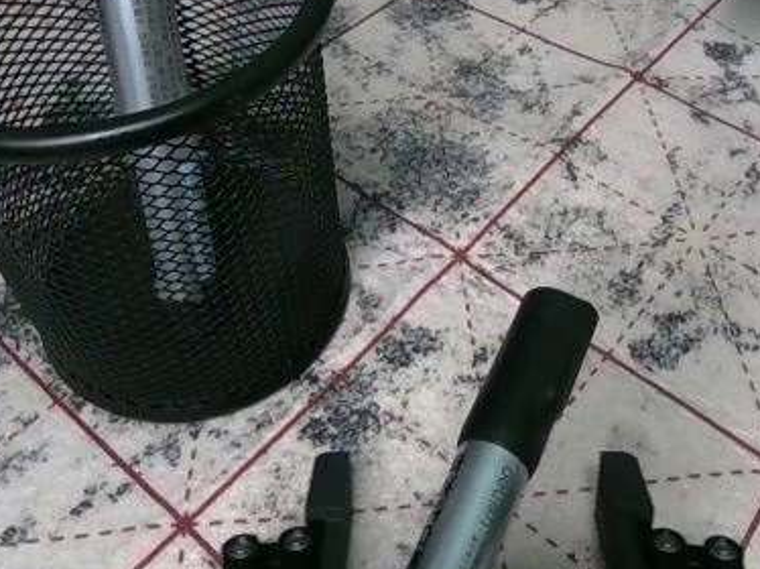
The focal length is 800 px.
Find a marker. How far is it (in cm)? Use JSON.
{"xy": [527, 391], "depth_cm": 18.5}
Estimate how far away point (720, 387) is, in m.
0.204
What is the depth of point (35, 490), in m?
0.183
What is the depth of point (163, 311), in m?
0.163
